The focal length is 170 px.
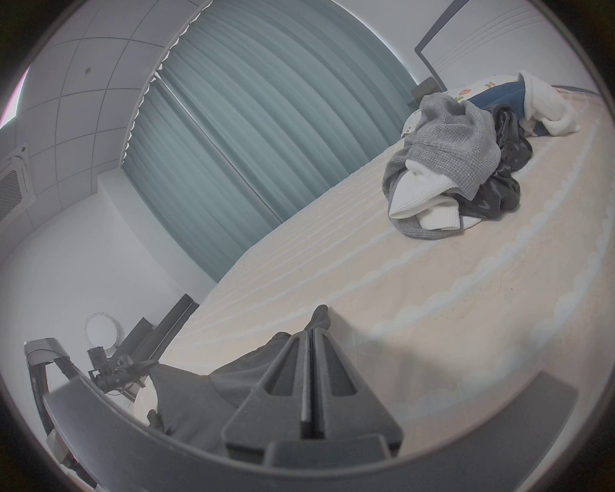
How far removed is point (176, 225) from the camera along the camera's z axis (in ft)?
6.139

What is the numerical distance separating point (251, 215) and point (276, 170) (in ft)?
1.745

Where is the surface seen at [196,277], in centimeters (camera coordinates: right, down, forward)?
(-161.2, 45.1, 212.7)

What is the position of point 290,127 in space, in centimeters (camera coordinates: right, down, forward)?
(-13.1, -92.2, 112.4)

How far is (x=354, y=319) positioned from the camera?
173mm

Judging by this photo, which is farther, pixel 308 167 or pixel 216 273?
pixel 216 273

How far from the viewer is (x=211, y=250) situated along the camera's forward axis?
6.544 feet

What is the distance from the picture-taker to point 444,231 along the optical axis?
0.158 metres

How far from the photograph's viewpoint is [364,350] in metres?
0.136

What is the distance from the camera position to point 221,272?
2169mm

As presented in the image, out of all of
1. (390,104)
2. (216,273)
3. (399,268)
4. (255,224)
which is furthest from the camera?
(216,273)

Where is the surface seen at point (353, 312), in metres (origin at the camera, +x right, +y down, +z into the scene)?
(0.054, 0.077, 0.183)

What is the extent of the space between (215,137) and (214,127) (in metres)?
0.093

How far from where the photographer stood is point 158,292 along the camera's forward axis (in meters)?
1.645

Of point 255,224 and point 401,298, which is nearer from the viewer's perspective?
point 401,298

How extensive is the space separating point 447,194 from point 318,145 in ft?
4.128

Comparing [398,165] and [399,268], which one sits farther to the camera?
[398,165]

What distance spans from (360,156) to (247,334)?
135.0 cm

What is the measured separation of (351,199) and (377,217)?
0.243 metres

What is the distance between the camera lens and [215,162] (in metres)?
1.386

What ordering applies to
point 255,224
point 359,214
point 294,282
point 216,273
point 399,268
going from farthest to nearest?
point 216,273
point 255,224
point 359,214
point 294,282
point 399,268

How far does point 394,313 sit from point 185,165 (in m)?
2.136

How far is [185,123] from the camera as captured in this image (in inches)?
47.13
